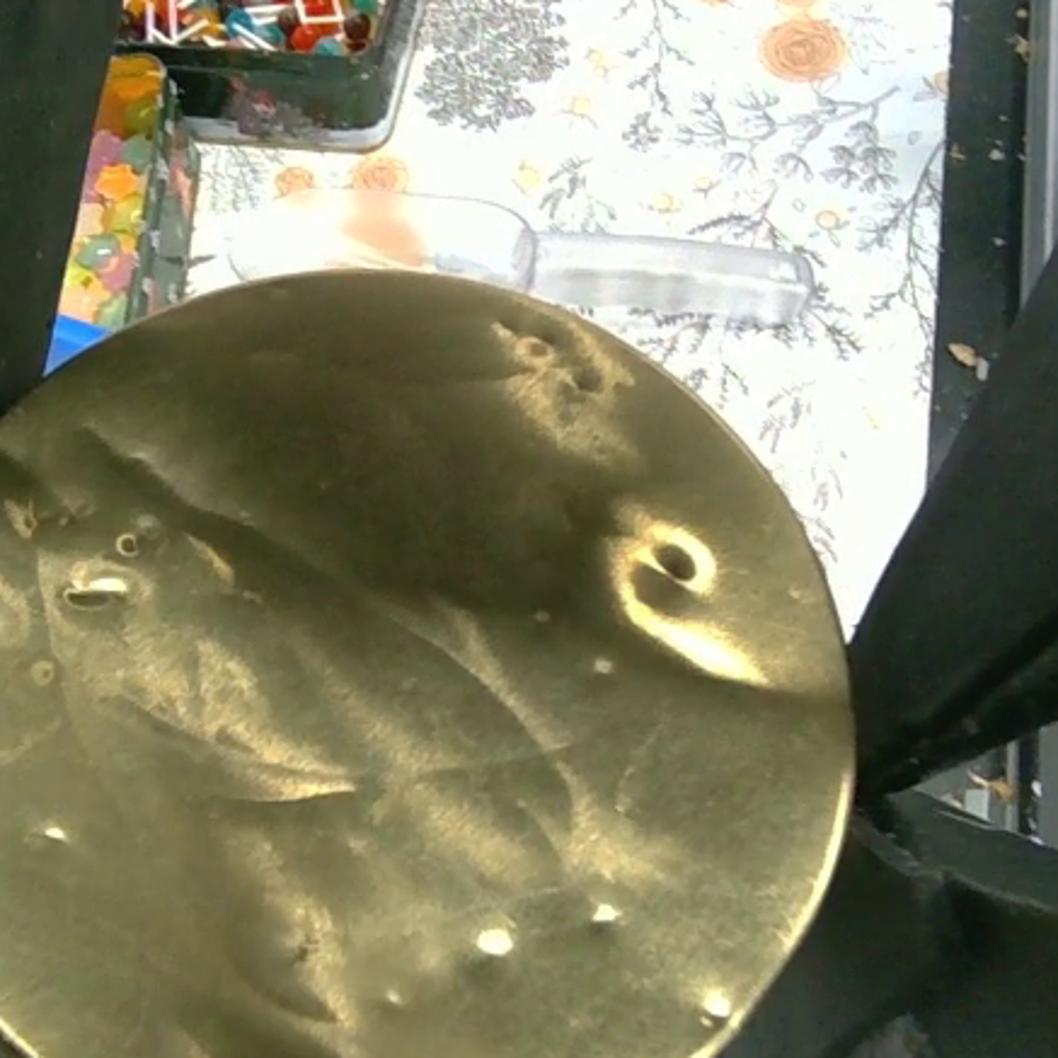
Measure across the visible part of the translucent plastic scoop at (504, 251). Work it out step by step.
True size: about 24.6 cm
Endpoints: (242, 229), (809, 277)
Size in pixels = sqrt((809 - 242)^2 + (277 - 229)^2) = 569 px
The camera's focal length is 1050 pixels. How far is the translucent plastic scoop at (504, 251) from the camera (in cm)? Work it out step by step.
Distance = focal length * true size / size in pixels = 1050 * 24.6 / 569 = 45.4 cm
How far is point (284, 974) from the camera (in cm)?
7.5
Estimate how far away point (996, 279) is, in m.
0.44
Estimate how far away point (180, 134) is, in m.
0.47
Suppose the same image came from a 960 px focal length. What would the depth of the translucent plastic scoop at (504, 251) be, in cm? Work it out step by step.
Distance = focal length * true size / size in pixels = 960 * 24.6 / 569 = 41.5 cm
